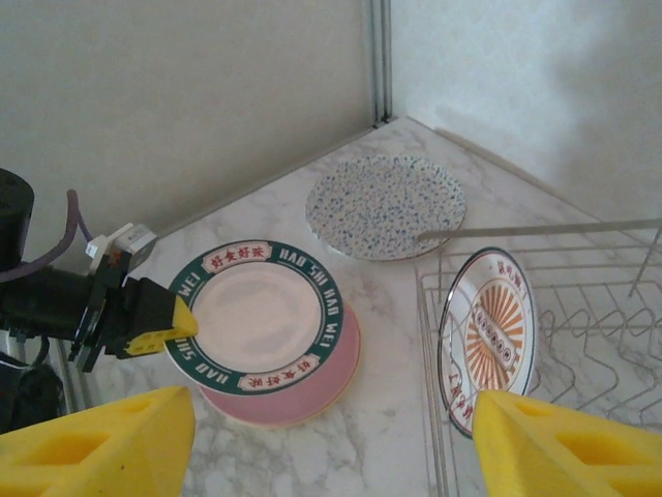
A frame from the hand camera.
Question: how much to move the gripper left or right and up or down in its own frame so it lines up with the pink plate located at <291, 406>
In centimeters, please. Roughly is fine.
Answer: Shift 5 cm to the left and 27 cm down.

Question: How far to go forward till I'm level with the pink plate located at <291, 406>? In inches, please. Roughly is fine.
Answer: Estimated 10 in.

